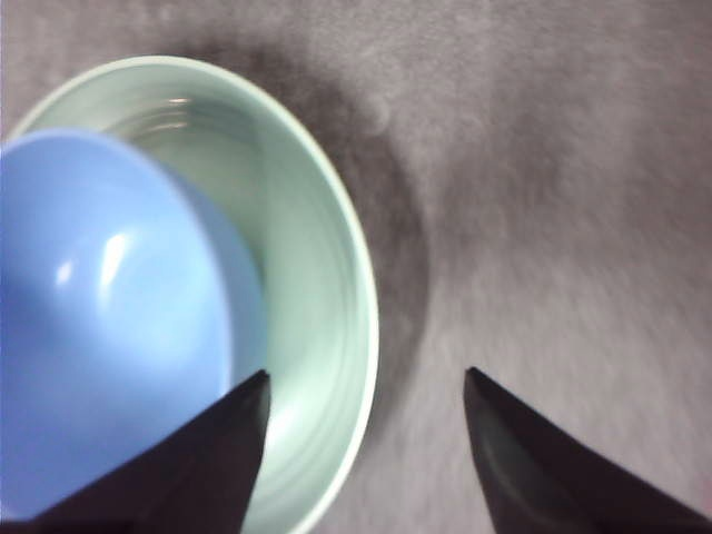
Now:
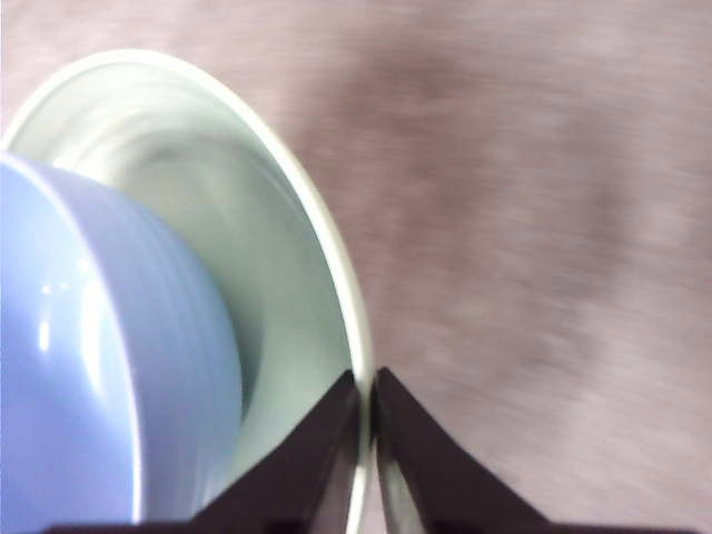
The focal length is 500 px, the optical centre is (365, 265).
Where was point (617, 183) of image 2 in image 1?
[334, 83]
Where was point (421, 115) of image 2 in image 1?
[146, 31]
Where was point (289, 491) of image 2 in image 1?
on the gripper
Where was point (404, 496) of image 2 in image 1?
on the gripper
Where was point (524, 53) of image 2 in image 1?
out of view
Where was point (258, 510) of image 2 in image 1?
on the gripper
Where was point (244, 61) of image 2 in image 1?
out of view
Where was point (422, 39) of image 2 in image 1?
out of view
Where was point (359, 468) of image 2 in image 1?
moved
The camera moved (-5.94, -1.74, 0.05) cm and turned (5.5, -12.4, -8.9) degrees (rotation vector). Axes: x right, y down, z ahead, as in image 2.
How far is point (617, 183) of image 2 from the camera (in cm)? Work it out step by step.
In image 1: (334, 83)
Lens distortion: small
Without the rotation = (334, 83) rotated by (-5.5, 12.4, 8.9) degrees = (466, 139)
Disparity in x = 466 − 617 = -151 px
Pixels from centre = 466 − 365 = 101 px
Depth = (focal length × move right − pixels from centre × move ahead) / disparity = (500 × (-5.94) − 101 × 0.05) / (-151) = (-2970 − 5.05) / (-151) = -2975.05 / (-151) = 19.7 cm
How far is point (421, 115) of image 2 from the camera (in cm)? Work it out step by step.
In image 1: (146, 31)
Lens distortion: small
Without the rotation = (146, 31) rotated by (-5.5, 12.4, 8.9) degrees = (302, 79)
Disparity in x = 302 − 421 = -119 px
Pixels from centre = 302 − 365 = -63 px
Depth = (focal length × move right − pixels from centre × move ahead) / disparity = (500 × (-5.94) − (-63) × 0.05) / (-119) = (-2970 − (-3.15)) / (-119) = -2966.85 / (-119) = 24.9 cm
